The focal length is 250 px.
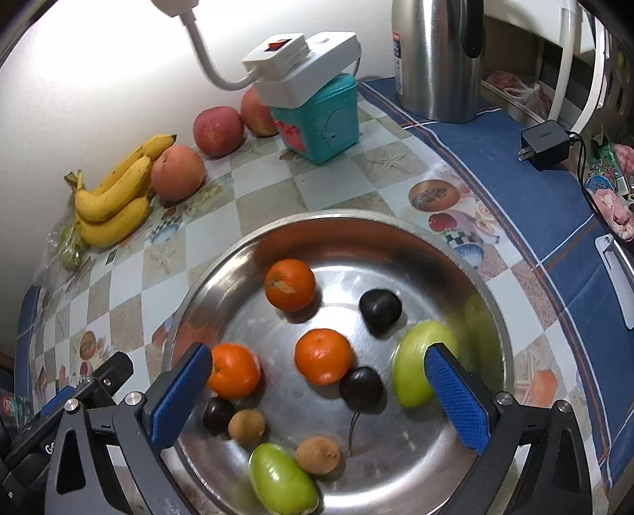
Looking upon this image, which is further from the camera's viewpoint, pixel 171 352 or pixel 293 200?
pixel 293 200

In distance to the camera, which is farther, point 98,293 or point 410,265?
point 98,293

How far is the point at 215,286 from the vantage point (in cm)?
18.3

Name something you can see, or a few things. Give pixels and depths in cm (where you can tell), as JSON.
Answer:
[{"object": "teal box", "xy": [322, 121], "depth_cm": 21.9}, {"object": "black charger", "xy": [542, 144]}, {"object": "steel bowl", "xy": [219, 274], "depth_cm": 18.4}, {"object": "steel kettle", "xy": [437, 51]}]

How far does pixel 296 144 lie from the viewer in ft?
0.84

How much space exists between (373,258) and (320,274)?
0.04 metres

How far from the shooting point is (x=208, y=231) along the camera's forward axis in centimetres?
24.7

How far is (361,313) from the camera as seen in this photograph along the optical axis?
0.16 meters

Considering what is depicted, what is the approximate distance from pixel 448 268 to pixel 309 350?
0.10 meters

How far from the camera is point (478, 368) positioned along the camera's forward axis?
0.12m

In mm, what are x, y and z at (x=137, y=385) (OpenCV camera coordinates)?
(-176, 122, 177)

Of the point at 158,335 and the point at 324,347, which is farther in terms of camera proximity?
the point at 158,335

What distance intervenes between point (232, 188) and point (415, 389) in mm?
267

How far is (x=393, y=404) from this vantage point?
14.0 centimetres

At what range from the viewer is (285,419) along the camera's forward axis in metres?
0.15

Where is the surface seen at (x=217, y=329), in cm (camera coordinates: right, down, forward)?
(-7.9, 5.6, 18.3)

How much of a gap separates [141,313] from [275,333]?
6.26 inches

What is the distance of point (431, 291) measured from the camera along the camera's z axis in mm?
164
